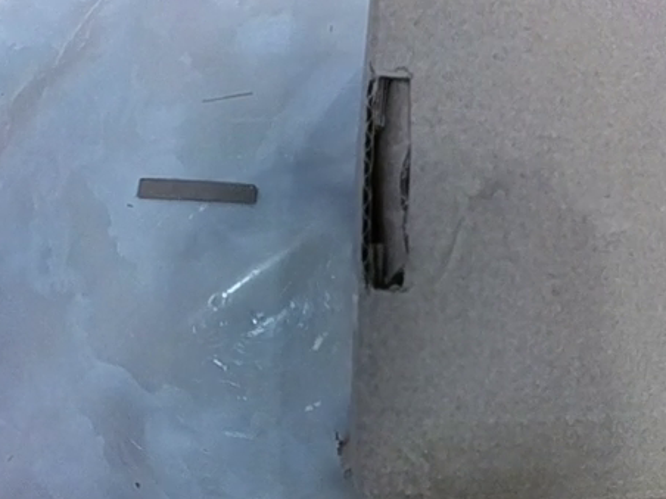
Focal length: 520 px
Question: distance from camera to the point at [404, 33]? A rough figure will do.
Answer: about 0.12m

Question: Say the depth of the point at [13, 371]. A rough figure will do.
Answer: about 0.12m

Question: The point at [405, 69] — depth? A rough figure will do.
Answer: about 0.11m

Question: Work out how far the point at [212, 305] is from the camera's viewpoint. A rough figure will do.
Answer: about 0.12m

